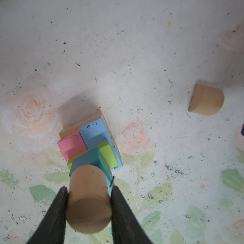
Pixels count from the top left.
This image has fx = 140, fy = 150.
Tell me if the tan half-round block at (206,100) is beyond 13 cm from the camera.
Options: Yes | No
Yes
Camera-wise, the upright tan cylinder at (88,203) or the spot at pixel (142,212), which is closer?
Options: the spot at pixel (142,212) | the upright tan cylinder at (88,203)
the upright tan cylinder at (88,203)
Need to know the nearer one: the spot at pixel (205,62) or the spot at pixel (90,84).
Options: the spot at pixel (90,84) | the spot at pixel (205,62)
the spot at pixel (90,84)
